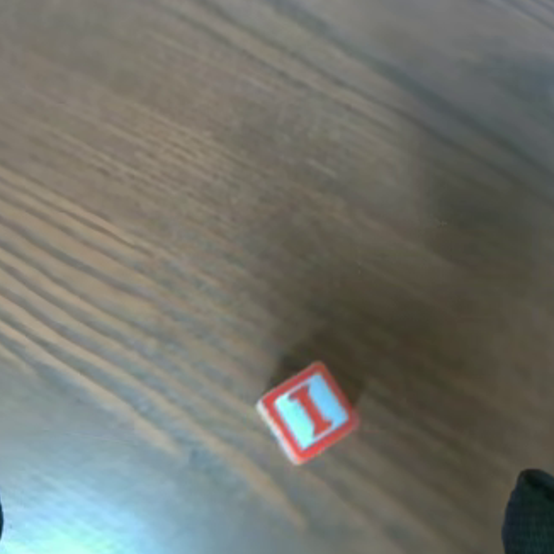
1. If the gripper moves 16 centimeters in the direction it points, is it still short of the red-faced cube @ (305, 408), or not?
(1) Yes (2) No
(2)
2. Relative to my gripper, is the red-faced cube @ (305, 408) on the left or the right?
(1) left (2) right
(2)
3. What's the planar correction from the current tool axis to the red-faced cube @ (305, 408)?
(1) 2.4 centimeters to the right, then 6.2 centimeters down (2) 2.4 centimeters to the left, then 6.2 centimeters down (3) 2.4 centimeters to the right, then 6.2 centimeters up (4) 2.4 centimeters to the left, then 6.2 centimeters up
(1)
